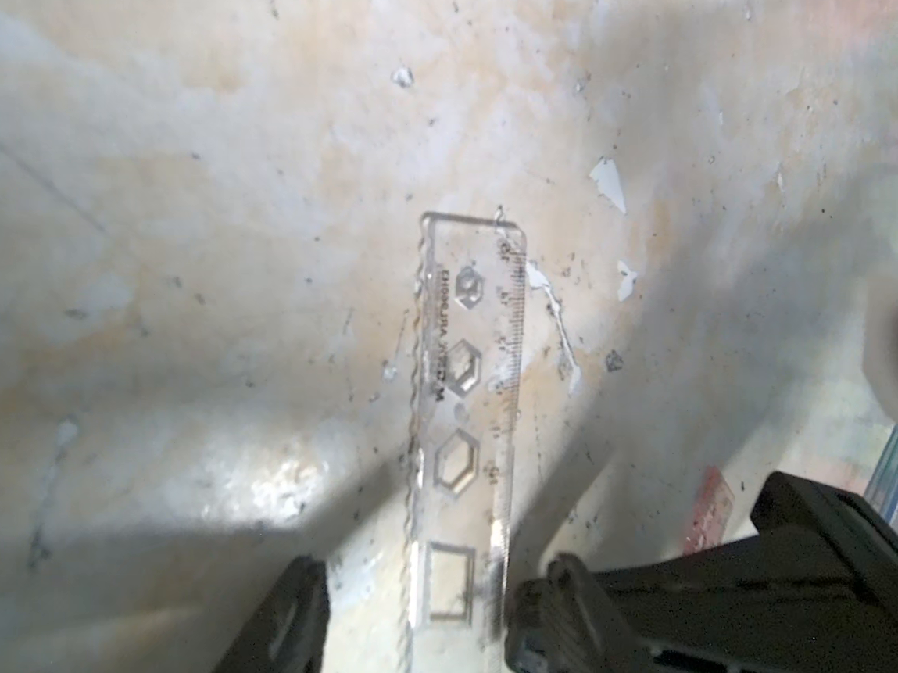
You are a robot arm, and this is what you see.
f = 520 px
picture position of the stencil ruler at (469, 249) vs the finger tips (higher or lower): Higher.
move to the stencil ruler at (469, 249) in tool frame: Right: 5 millimetres, up: 45 millimetres, forward: 37 millimetres.
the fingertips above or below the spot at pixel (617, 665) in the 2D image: Above.
